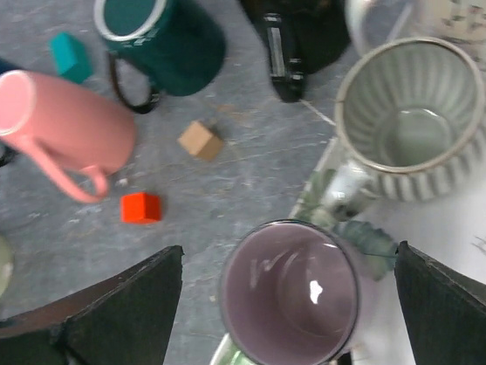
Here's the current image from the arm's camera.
If the pink mug near (48, 117) slid a bit rightward in the camera's view, would the room between it and the gripper become smaller or larger? smaller
If a zoomed-in crop is centered on the pink mug near (48, 117) and I want it on the purple mug near (297, 300) instead, which way do I slide the crop, right or left? right
